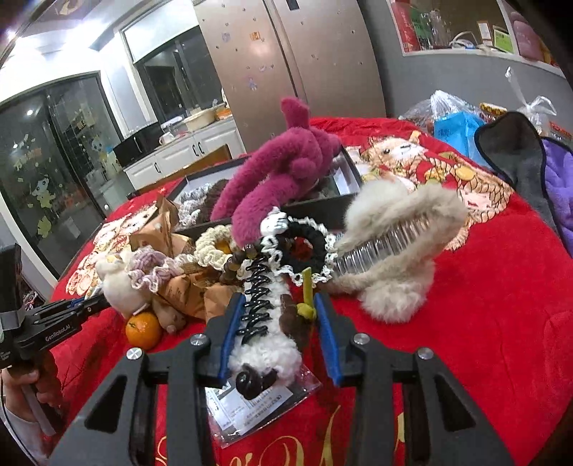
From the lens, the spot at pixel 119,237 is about 0.404 metres away.
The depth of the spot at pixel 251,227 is 0.175 metres.
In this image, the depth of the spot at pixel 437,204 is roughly 0.094 metres.
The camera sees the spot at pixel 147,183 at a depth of 1.836 metres.
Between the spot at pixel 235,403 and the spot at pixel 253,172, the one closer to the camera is the spot at pixel 235,403.
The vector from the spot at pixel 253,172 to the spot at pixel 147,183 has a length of 2.130 metres.
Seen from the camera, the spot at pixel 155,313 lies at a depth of 0.175 metres.
